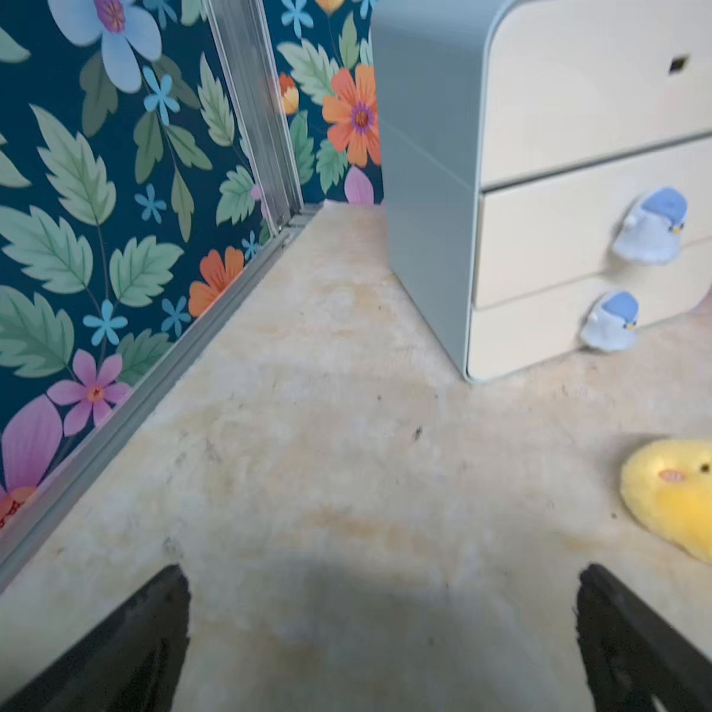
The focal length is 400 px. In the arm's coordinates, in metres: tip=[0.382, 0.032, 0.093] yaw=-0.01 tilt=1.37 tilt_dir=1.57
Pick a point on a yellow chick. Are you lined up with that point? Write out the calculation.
Yellow chick: at (702, 495)
Going straight down, the gripper lands at: (413, 684)
Offset right in the image: about 0.115 m
Offset up in the image: about 0.045 m
Image right, in the arm's axes = (cos(yaw), sin(yaw)) = (cos(-0.01), sin(-0.01)) = (1.000, -0.010)
Image up, in the arm's axes = (-sin(yaw), cos(yaw)) = (0.010, 1.000)
Move = offset right * image right + offset up * image up = 0.115 * (1.000, -0.010) + 0.045 * (0.010, 1.000) = (0.115, 0.044) m
Target = tip + move = (0.382, 0.032) + (0.115, 0.044) = (0.497, 0.076) m
Length of the move = sqrt(0.115^2 + 0.044^2) = 0.123 m
Lined up (within 0.02 m)? 0.123 >= 0.02, so no
